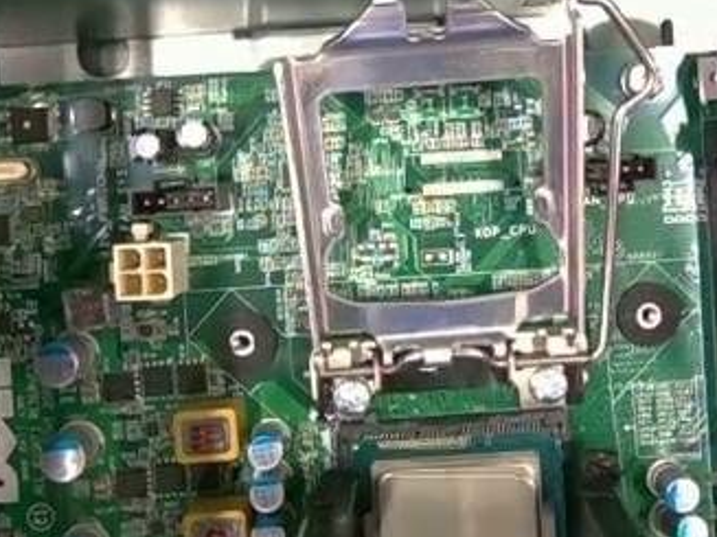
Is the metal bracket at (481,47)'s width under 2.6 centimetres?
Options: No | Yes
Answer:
No
